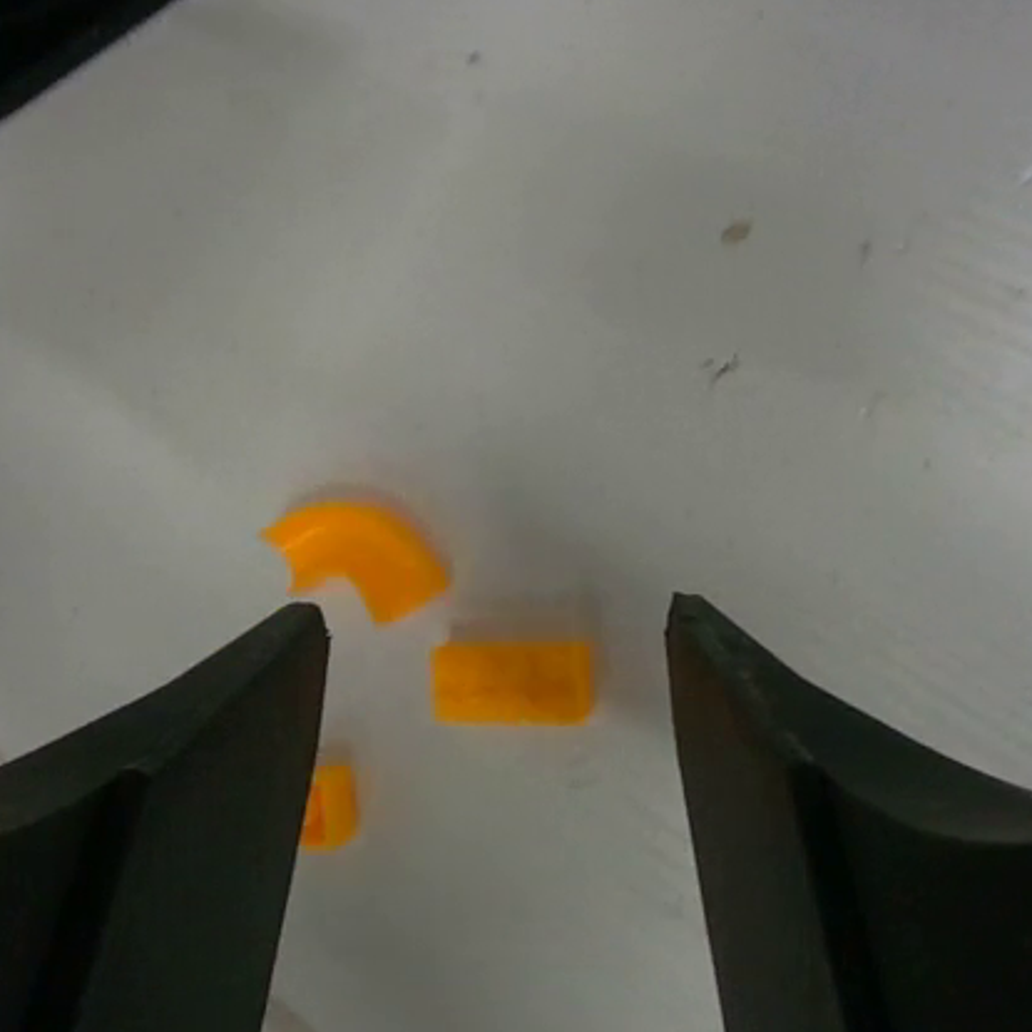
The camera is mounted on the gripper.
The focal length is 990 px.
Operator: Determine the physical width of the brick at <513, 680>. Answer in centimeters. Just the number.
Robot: 1.7
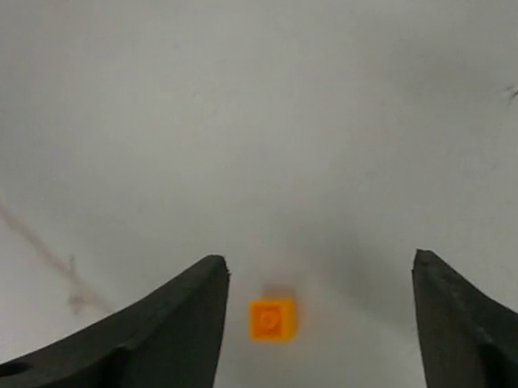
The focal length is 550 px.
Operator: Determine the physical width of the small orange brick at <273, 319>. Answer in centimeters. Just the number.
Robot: 1.9
